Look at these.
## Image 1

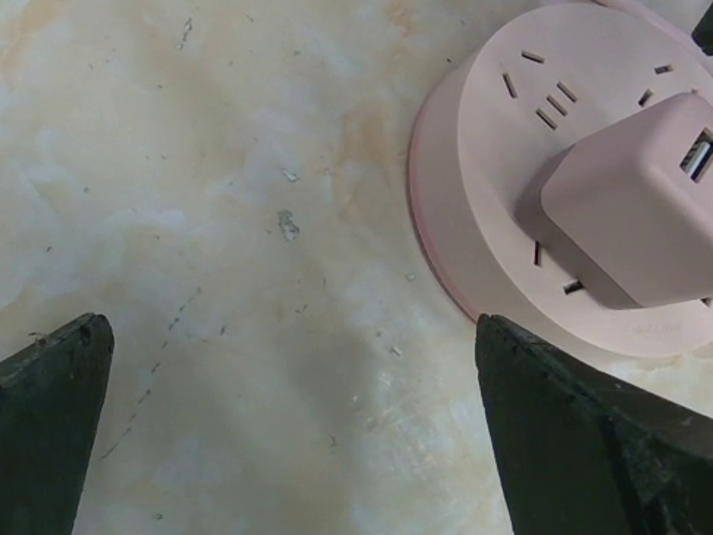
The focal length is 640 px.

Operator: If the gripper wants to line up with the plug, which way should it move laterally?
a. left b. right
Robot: b
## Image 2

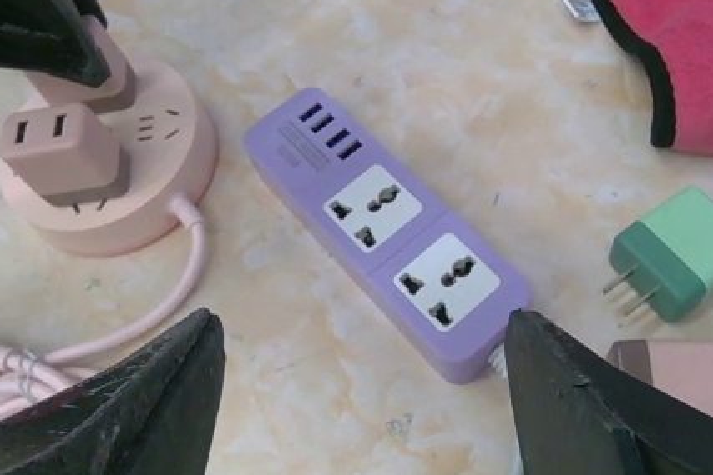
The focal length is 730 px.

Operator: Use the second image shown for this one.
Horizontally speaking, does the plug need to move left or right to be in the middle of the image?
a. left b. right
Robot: a
